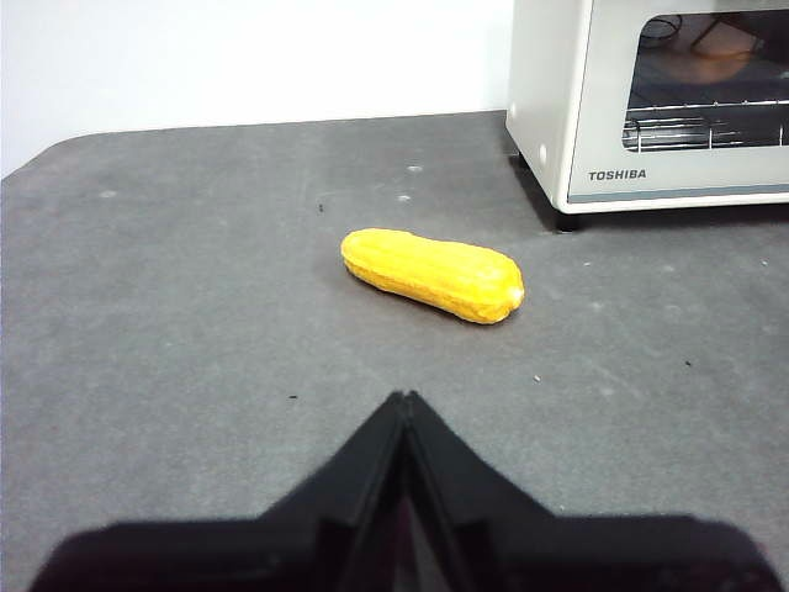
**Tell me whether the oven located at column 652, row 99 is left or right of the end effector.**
right

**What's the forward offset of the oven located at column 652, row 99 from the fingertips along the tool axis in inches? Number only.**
11.6

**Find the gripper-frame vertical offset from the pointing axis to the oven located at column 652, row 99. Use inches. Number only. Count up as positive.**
2.5

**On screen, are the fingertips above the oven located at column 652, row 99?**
no

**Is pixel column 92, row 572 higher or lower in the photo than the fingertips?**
lower

